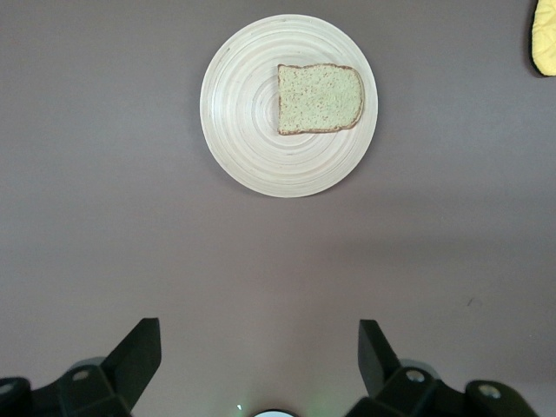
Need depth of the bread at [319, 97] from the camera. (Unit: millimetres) 569 millimetres
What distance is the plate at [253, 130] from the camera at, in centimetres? 61 centimetres
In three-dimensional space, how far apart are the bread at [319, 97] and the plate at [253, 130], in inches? 5 inches
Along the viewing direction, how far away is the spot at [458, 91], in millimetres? 588 millimetres
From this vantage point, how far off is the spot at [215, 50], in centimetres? 60 centimetres
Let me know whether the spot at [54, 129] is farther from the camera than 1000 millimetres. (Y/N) N
